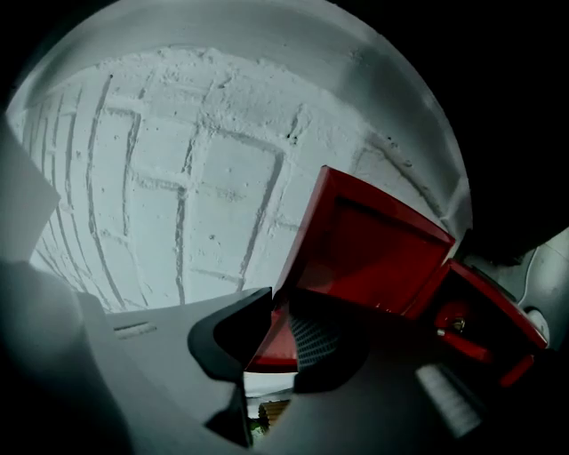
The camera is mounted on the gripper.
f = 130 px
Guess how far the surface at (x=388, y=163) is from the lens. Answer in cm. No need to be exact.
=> 11 centimetres
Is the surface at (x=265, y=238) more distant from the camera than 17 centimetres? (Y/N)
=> N
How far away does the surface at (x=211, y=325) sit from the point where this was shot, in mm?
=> 51 millimetres
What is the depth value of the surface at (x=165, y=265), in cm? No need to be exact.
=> 12 centimetres
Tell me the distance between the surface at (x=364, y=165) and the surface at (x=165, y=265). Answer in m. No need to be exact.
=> 0.23 metres
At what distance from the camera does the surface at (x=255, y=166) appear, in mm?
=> 100 millimetres
